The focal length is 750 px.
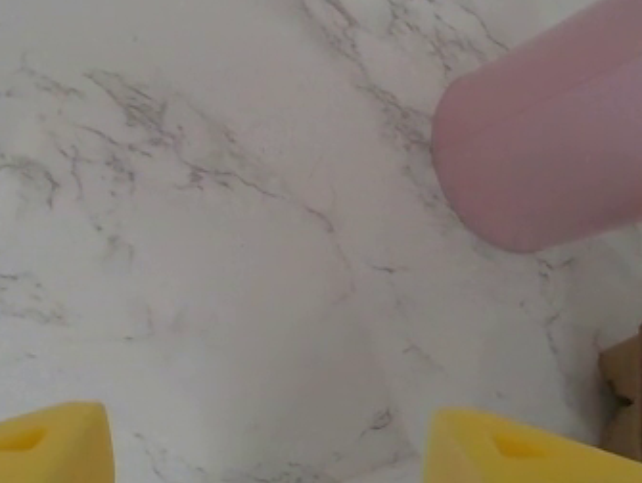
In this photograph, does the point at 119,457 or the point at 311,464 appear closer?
the point at 119,457

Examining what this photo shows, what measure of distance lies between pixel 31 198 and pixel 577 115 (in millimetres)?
228

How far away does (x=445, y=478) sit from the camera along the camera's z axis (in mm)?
88

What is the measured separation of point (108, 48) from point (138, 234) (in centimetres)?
8.3

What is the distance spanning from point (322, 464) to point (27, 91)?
20.3cm

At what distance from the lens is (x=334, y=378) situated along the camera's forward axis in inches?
13.51

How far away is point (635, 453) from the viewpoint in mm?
377

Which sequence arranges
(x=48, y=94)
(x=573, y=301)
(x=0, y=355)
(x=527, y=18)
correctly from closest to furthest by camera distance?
(x=0, y=355), (x=48, y=94), (x=573, y=301), (x=527, y=18)

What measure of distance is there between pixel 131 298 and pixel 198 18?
0.136 metres

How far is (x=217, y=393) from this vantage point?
313mm

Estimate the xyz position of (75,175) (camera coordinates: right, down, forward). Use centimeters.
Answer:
(-10.1, -2.7, 30.0)

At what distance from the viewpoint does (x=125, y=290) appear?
302 millimetres

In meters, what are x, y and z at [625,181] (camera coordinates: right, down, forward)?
(0.128, -0.026, 0.323)

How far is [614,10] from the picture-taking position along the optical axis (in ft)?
1.022

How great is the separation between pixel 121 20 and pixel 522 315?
9.97 inches

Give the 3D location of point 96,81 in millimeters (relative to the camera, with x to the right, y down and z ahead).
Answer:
(-96, -69, 312)

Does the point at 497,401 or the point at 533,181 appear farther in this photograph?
the point at 497,401

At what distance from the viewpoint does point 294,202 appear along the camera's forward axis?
0.350 meters

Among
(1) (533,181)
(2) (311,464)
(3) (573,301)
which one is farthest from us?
(3) (573,301)

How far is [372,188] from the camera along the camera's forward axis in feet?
1.229

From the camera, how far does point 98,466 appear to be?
0.293 ft

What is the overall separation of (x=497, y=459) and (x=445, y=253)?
1.033 feet
